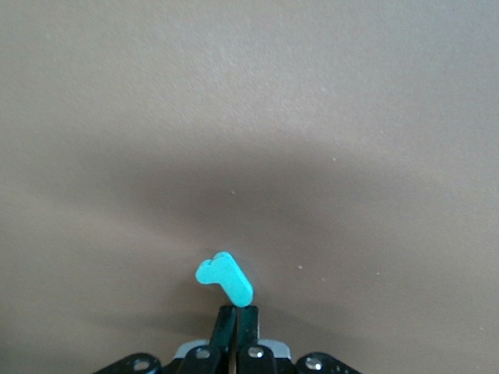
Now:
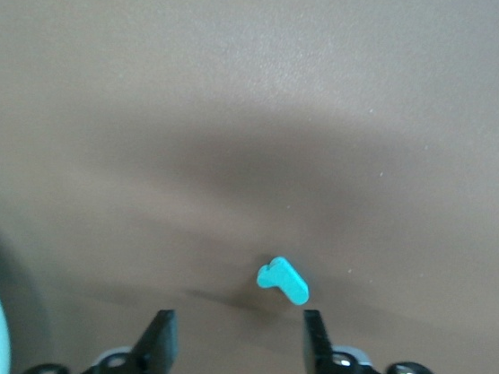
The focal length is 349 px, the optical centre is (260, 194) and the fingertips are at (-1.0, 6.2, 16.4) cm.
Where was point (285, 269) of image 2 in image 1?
[229, 265]
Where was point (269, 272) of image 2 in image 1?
[211, 266]
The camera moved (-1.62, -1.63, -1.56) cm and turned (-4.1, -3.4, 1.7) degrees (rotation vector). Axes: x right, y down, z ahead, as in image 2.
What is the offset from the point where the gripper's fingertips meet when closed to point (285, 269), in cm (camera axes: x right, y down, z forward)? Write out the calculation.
Same point in image 1: (229, 265)
Lens distortion: small
Corrected for the turn = (229, 265) rotated by (4.1, 3.4, -1.7) degrees = (252, 240)
Shift in x = 252 - 285 = -33 px
Pixels from centre = 252 - 260 = -8 px
Depth = (focal length * move right - pixels from centre * move ahead) / shift = (349 * (-1.62) - (-8) * (-1.56)) / (-33) = (-565.38 - 12.48) / (-33) = -577.86 / (-33) = 17.5 cm
Right of the camera = (x - centre x) * depth / focal length = (285 - 260) * 17.5 / 349 = 1.3 cm
Down from the camera = (y - centre y) * depth / focal length = (269 - 194) * 17.5 / 349 = 3.8 cm
Offset = (right, down, depth) - fingertips = (1.3, 3.8, 17.5) - (-1.0, 6.2, 16.4) = (2.3, -2.4, 1.1) cm
Is that point where the fingertips would close? no
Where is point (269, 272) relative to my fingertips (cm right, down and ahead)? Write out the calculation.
Same point in image 1: (211, 266)
Lens distortion: small
Corrected for the turn = (211, 266) rotated by (4.1, 3.4, -1.7) degrees = (234, 241)
Shift in x = 234 - 269 = -35 px
Pixels from centre = 234 - 260 = -26 px
Depth = (focal length * move right - pixels from centre * move ahead) / shift = (349 * (-1.62) - (-26) * (-1.56)) / (-35) = (-565.38 - 40.56) / (-35) = -605.94 / (-35) = 17.3 cm
Right of the camera = (x - centre x) * depth / focal length = (269 - 260) * 17.3 / 349 = 0.4 cm
Down from the camera = (y - centre y) * depth / focal length = (272 - 194) * 17.3 / 349 = 3.9 cm
Offset = (right, down, depth) - fingertips = (0.4, 3.9, 17.3) - (-1.0, 6.2, 16.4) = (1.4, -2.3, 0.9) cm
Is that point where the fingertips would close? no
